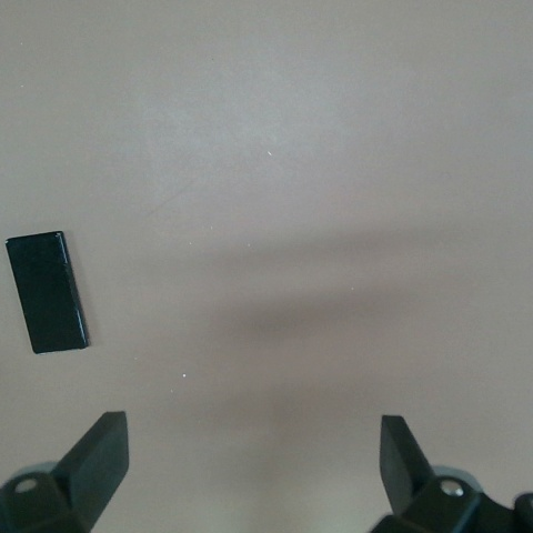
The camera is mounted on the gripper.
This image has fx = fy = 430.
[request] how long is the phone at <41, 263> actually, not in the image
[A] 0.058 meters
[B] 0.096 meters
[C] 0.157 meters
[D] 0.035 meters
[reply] C
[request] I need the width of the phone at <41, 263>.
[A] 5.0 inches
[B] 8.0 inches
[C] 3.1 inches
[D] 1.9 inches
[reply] C
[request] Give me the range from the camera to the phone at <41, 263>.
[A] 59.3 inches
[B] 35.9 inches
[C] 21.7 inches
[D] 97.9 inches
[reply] C
